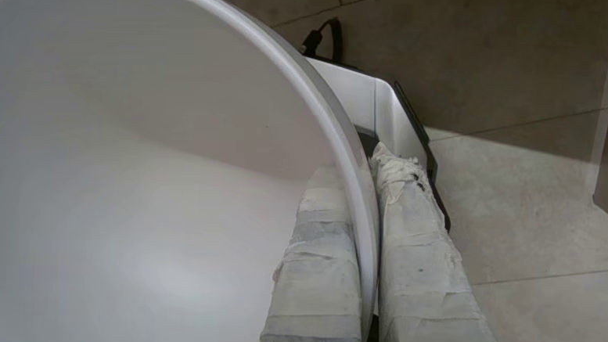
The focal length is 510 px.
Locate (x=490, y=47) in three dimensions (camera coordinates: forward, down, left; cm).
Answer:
(107.1, -26.1, -39.5)

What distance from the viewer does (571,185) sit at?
1.05 m

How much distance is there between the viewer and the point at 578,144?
1.03 metres

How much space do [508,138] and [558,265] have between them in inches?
11.82

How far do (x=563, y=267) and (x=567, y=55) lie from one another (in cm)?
44.8

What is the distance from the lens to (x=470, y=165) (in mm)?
1111

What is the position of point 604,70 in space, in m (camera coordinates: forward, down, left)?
(1.000, -0.203, -0.604)

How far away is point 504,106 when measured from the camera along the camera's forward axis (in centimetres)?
107.3

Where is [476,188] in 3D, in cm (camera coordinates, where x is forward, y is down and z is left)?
(111.2, 4.0, -38.6)

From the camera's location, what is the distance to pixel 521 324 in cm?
111.0

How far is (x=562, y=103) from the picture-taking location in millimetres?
1035

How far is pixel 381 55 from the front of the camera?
1150 millimetres

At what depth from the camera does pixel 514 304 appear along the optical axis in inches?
43.75

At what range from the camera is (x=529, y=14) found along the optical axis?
3.411ft
